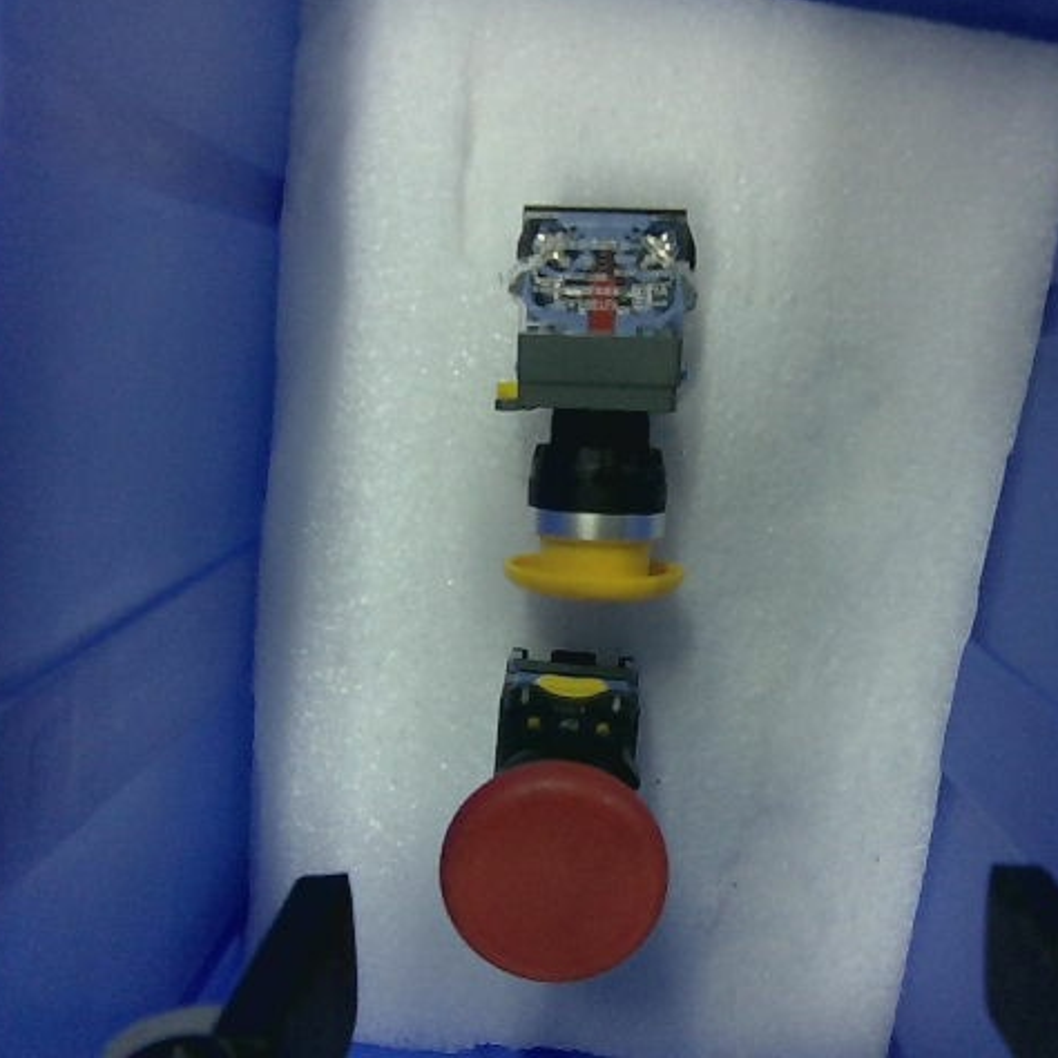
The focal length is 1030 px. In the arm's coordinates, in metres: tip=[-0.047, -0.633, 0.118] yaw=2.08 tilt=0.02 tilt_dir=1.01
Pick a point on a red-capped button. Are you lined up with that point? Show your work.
Red-capped button: pixel (554, 855)
Going straight down, the gripper lands at: (657, 868)
Error right in the image ~ -0.017 m
Error up in the image ~ 0.003 m
Image right, in the arm's axes = (cos(yaw), sin(yaw)) = (cos(2.08), sin(2.08)) = (-0.487, 0.873)
Image up, in the arm's axes = (-sin(yaw), cos(yaw)) = (-0.873, -0.487)
Move = error right * image right + error up * image up = -0.017 * (-0.487, 0.873) + 0.003 * (-0.873, -0.487) = (0.006, -0.016) m
Goal = tip + move = (-0.047, -0.633) + (0.006, -0.016) = (-0.041, -0.649) m
Length of the move = sqrt(0.006**2 + (-0.016)**2) = 0.017 m
Lined up (within 0.02 m)? 0.017 < 0.02, so yes
